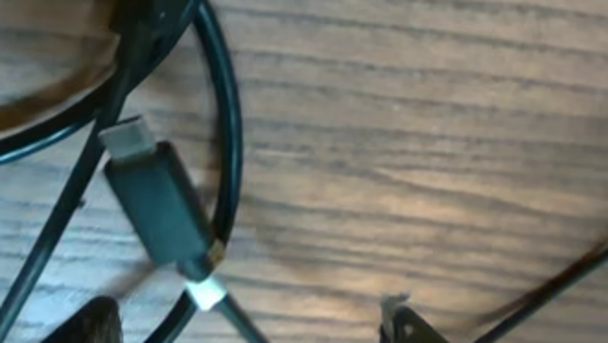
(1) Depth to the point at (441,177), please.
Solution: Roughly 16.0 centimeters from the viewpoint.
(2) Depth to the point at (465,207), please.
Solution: Roughly 16.7 centimeters from the viewpoint.
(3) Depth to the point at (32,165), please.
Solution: Roughly 12.3 centimeters from the viewpoint.
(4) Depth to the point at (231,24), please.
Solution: Roughly 12.5 centimeters from the viewpoint.
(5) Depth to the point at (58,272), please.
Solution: Roughly 13.7 centimeters from the viewpoint.
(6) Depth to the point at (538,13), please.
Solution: Roughly 14.8 centimeters from the viewpoint.
